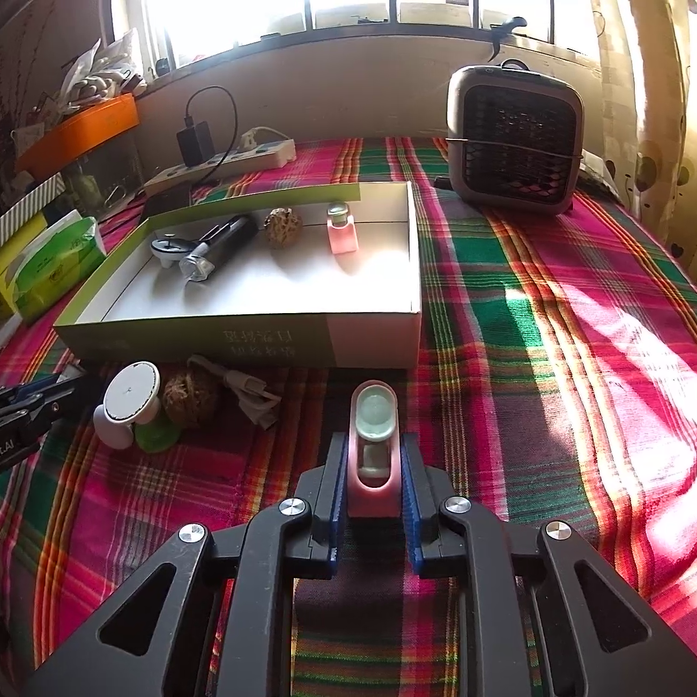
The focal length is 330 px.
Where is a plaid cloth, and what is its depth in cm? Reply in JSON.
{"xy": [579, 385], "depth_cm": 14.0}
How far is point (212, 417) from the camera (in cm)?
13.5
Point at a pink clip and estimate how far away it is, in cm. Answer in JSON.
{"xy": [379, 497], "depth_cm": 9.6}
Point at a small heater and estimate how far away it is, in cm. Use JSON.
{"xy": [516, 124], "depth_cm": 19.3}
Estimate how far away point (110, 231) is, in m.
0.33
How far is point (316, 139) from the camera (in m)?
0.49
